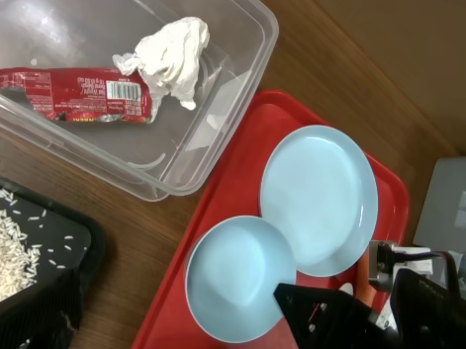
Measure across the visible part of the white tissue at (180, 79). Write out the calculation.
Physical size ≈ 8.0 cm
Endpoints: (154, 33), (195, 105)
Size in pixels = √((195 − 154)² + (105 − 33)²) = 83 px
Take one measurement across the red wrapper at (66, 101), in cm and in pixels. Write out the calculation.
Physical size ≈ 4.6 cm
Endpoints: (66, 120), (67, 68)
Size in pixels = √((67 − 66)² + (120 − 68)²) = 52 px
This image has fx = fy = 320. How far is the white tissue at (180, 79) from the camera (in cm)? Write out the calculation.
Depth = focal length × physical size ÷ size in pixels = 320 × 8.0 ÷ 83 = 30.8 cm
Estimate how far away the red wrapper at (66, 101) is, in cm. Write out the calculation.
Depth = focal length × physical size ÷ size in pixels = 320 × 4.6 ÷ 52 = 28.3 cm
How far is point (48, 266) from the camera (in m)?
0.28
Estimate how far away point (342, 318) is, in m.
0.26
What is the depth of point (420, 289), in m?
0.08
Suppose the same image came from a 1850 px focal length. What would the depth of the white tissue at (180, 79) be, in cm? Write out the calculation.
Depth = focal length × physical size ÷ size in pixels = 1850 × 8.0 ÷ 83 = 178.3 cm
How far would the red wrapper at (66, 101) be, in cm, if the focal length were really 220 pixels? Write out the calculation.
Depth = focal length × physical size ÷ size in pixels = 220 × 4.6 ÷ 52 = 19.5 cm
